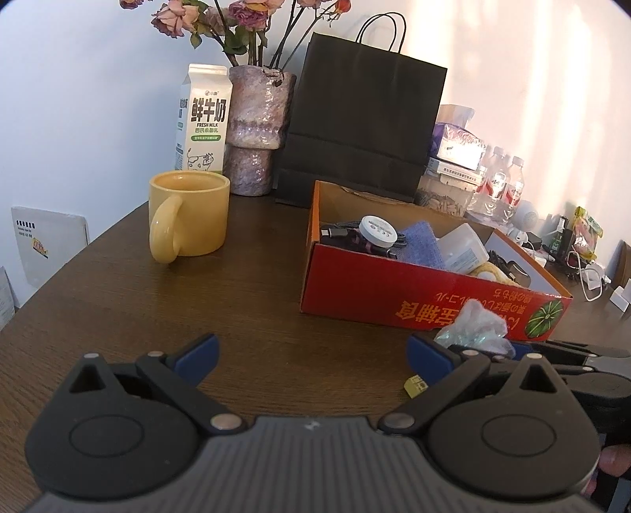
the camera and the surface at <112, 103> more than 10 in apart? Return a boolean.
true

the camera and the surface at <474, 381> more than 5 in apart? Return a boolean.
false

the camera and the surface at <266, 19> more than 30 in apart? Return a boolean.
false

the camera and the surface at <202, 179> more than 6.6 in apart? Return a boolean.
true

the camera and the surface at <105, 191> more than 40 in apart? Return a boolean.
false

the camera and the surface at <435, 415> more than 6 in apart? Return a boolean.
false

